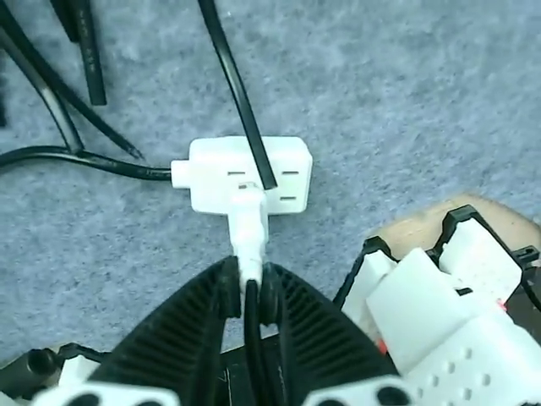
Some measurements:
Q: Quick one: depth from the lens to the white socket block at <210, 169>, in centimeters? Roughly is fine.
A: About 15 centimeters.
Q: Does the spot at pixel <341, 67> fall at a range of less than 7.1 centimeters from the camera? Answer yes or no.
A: no
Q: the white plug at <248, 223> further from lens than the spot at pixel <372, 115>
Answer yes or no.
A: no
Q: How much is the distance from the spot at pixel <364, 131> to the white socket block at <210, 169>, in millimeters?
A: Roughly 71 millimeters in a straight line.
